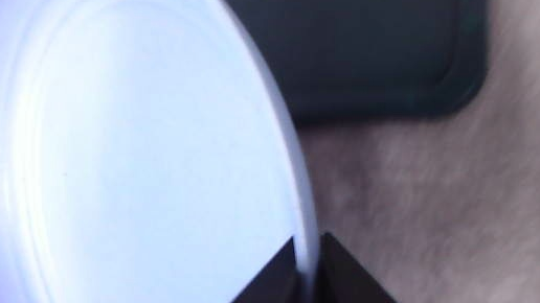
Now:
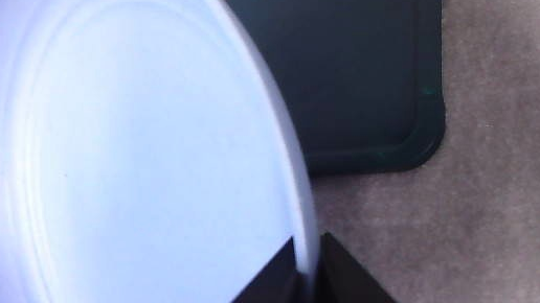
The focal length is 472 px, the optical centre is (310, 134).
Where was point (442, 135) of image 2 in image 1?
[482, 80]
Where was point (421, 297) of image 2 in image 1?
[447, 265]
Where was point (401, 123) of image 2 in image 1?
[433, 63]
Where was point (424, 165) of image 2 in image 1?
[459, 114]
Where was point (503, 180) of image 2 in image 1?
out of view
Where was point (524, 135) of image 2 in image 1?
out of view
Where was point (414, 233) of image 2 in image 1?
[444, 191]
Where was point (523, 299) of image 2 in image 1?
out of view
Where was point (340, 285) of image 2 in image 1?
on the gripper
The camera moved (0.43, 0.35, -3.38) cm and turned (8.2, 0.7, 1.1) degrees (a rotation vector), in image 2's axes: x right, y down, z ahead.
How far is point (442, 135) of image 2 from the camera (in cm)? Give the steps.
Same point in image 1: (482, 80)
Lens distortion: small
Corrected for the turn = (482, 80) rotated by (-8.2, -0.7, -1.1) degrees = (474, 145)
Disparity in x = 474 - 442 = 32 px
Pixels from centre = 474 - 310 = 164 px
Depth = (focal length · move right - pixels from centre · move ahead) / disparity = (472 · 0.43 - 164 · (-3.38)) / 32 = (202.96 - (-554.32)) / 32 = 757.28 / 32 = 23.7 cm
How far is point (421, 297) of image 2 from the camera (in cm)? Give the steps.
Same point in image 1: (447, 265)
Lens distortion: small
Corrected for the turn = (447, 265) rotated by (-8.2, -0.7, -1.1) degrees = (451, 338)
Disparity in y = 338 - 297 = 41 px
Pixels from centre = 338 - 134 = 204 px
Depth = (focal length · move down - pixels from centre · move ahead) / disparity = (472 · 0.35 - 204 · (-3.38)) / 41 = (165.2 - (-689.52)) / 41 = 854.72 / 41 = 20.8 cm
